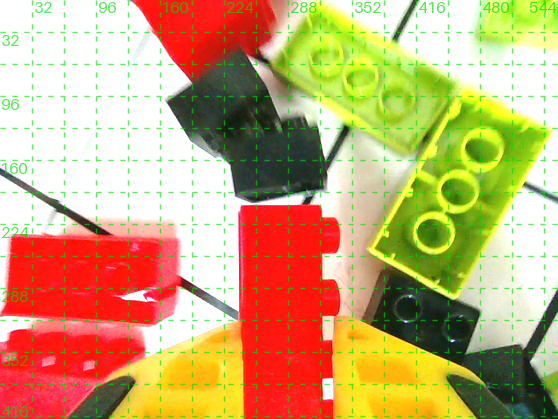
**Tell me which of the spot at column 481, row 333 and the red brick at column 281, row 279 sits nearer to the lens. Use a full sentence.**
Comparing how far the spot at column 481, row 333 and the red brick at column 281, row 279 are from the camera, the nearer is the red brick at column 281, row 279.

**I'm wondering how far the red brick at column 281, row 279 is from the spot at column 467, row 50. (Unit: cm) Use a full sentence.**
The 3D distance between the spot at column 467, row 50 and the red brick at column 281, row 279 comes to 12.1 cm.

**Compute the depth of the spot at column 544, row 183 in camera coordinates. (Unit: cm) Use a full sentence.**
Relative to the camera, the spot at column 544, row 183 sits at a depth of 13.0 cm.

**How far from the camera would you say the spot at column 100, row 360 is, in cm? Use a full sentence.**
In camera coordinates, the spot at column 100, row 360 has a depth of 12.9 cm.

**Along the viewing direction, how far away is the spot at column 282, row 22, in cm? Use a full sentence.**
From the viewpoint of this photo, the spot at column 282, row 22 is 14.7 cm away.

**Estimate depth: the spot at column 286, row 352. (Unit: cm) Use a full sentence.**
Seen from the camera, the spot at column 286, row 352 lies at a depth of 8.7 cm.

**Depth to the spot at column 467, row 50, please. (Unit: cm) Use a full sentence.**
Along the camera's viewing axis, the spot at column 467, row 50 is 13.6 cm out.

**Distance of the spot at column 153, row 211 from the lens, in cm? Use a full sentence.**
The spot at column 153, row 211 sits 14.9 cm from the camera.

